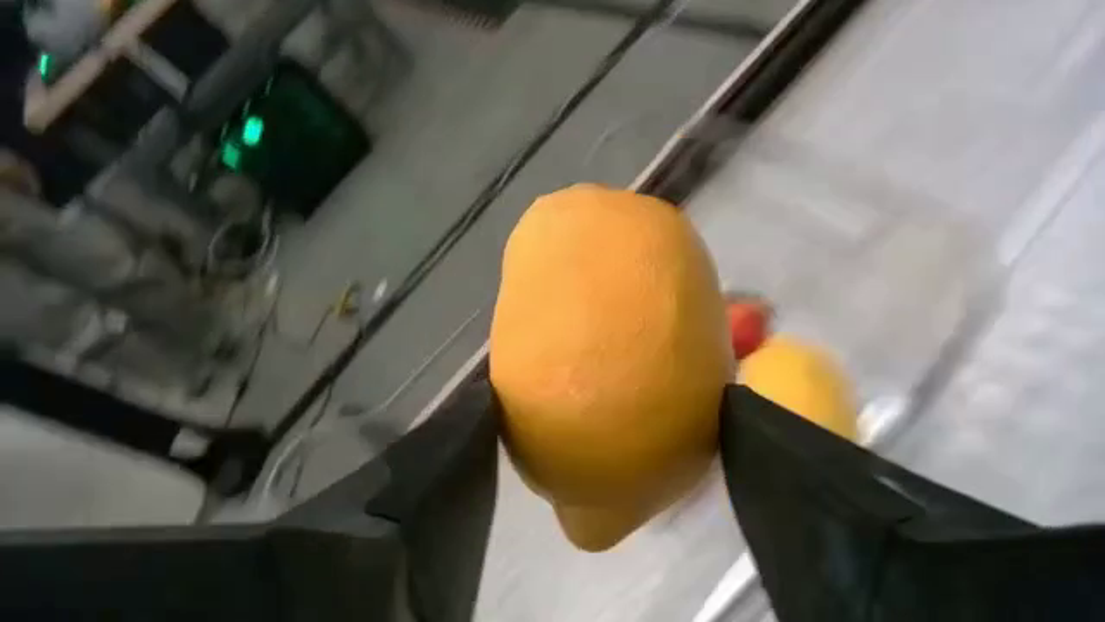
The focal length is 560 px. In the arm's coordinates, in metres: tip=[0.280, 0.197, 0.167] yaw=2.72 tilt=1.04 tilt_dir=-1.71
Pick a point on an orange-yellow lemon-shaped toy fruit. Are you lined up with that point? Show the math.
Orange-yellow lemon-shaped toy fruit: pixel (608, 361)
Where the gripper would land if lowered vertically: (609, 414)
Gap right in the image ≈ 0.008 m
Gap up in the image ≈ 0.000 m
Image right, in the arm's axes = (cos(yaw), sin(yaw)) = (cos(2.72), sin(2.72)) = (-0.912, 0.409)
Image up, in the arm's axes = (-sin(yaw), cos(yaw)) = (-0.409, -0.912)
Move = gap right × image right + gap up × image up = 0.008 × (-0.912, 0.409) + 0.000 × (-0.409, -0.912) = (-0.007, 0.003) m
New position = tip + move = (0.280, 0.197) + (-0.007, 0.003) = (0.273, 0.200) m
Distance to move = √((-0.007)² + 0.003²) = 0.008 m
Lined up (within 0.02 m)? 0.008 < 0.02, so yes
